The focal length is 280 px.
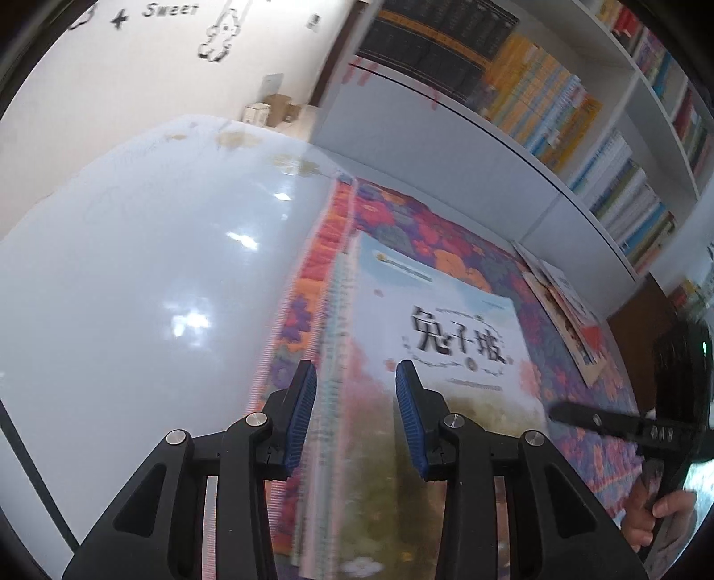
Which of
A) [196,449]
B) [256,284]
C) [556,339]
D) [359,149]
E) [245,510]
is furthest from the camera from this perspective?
[359,149]

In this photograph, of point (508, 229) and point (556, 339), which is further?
point (508, 229)

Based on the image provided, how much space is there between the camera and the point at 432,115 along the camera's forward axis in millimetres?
384

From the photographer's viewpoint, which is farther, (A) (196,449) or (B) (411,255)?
(B) (411,255)

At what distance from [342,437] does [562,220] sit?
645 mm

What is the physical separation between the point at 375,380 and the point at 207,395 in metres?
0.099

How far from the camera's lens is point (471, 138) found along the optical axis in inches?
15.82

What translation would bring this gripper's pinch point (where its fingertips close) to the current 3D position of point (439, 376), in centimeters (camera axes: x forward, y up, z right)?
(2.1, -1.2, 5.1)

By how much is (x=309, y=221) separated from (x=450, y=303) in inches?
6.57

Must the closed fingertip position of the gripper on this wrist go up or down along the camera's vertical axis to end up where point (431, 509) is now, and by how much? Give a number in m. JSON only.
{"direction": "down", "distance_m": 0.063}

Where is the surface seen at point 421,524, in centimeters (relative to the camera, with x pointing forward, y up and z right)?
(9.0, -10.2, 3.1)

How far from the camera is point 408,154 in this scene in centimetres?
44.5

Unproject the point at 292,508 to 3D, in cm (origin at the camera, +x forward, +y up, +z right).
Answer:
(11.1, -11.2, -3.3)

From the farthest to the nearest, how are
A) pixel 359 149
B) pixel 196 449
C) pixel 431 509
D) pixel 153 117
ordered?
pixel 153 117 > pixel 359 149 > pixel 431 509 > pixel 196 449

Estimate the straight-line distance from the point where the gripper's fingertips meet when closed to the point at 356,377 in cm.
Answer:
0.5

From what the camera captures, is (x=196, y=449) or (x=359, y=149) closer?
(x=196, y=449)

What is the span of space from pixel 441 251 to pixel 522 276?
0.204m

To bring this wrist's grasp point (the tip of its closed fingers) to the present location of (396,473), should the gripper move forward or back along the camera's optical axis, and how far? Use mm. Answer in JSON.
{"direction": "back", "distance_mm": 26}

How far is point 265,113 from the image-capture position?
219.9cm

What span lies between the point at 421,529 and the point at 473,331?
142 mm

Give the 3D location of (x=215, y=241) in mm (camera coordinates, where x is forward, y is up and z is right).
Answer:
(217, 50, -122)

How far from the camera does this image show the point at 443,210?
462 mm

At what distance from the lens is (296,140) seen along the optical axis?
0.435m

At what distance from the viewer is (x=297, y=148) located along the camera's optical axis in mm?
414

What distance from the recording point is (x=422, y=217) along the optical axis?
1.232 ft

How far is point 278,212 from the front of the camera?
0.274 m

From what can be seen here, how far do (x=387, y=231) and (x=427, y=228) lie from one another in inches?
3.23
